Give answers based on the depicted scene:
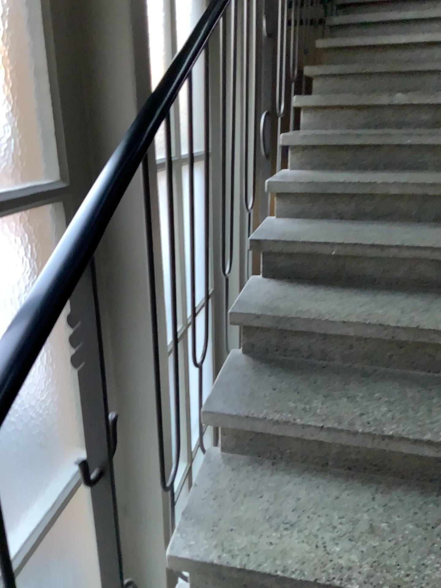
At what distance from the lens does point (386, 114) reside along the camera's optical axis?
2.38 meters

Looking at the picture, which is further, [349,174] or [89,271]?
[349,174]

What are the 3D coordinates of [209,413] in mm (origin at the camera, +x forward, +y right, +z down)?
(1339, -29, 349)

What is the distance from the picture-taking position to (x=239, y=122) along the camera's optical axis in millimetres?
1659

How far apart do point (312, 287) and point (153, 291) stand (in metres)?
0.60

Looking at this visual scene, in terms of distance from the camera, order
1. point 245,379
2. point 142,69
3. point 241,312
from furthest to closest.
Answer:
1. point 241,312
2. point 245,379
3. point 142,69

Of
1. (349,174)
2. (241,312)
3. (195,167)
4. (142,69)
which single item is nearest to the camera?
(195,167)

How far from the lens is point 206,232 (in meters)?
1.43

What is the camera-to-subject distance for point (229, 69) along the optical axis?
1.43 m

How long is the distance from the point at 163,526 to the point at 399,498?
97 centimetres

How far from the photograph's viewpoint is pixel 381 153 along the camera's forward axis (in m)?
2.19

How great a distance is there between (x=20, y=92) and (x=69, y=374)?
34.8 inches

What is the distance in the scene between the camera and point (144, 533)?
71.7 inches

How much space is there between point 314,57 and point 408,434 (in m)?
2.59

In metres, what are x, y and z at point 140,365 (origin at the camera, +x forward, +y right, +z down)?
(1.61, -0.26, 0.26)

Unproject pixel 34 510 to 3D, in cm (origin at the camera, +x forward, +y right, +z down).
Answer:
(123, -47, 56)

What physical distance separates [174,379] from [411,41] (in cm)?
266

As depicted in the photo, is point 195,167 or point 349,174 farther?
point 349,174

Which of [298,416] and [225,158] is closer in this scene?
[298,416]

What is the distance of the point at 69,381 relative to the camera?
5.35 feet

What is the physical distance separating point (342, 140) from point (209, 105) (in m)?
1.08

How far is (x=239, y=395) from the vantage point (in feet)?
4.50

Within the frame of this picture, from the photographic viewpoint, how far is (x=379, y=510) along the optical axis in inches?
45.9
